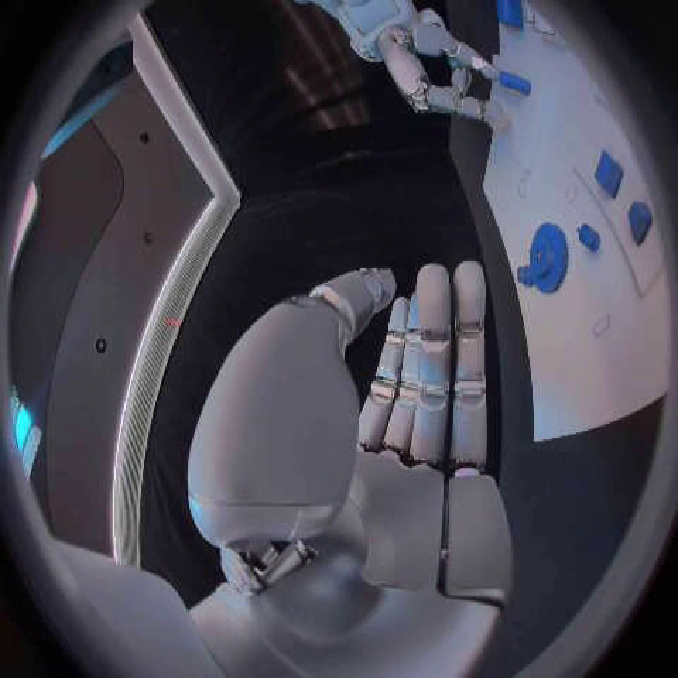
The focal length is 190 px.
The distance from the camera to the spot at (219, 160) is 1232 millimetres.
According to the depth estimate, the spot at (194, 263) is 1187 millimetres from the camera.
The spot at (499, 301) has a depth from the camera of 270 millimetres.
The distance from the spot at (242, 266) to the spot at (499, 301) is 1211 millimetres.
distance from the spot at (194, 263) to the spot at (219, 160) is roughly 825 millimetres
